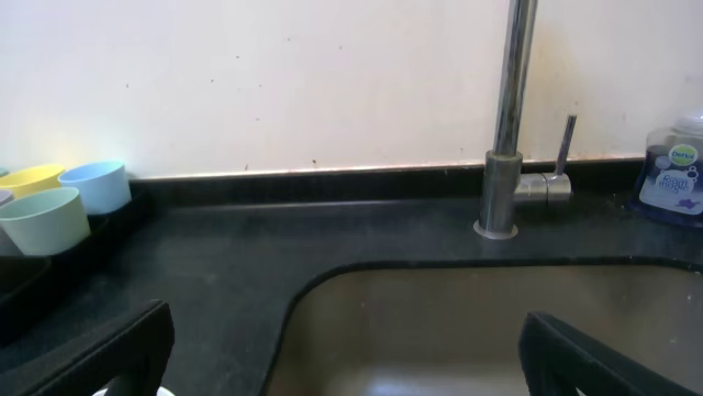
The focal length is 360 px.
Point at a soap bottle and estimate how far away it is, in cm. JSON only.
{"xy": [672, 169], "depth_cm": 38.0}
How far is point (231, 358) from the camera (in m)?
0.283
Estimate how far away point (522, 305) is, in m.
0.358
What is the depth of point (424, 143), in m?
0.463
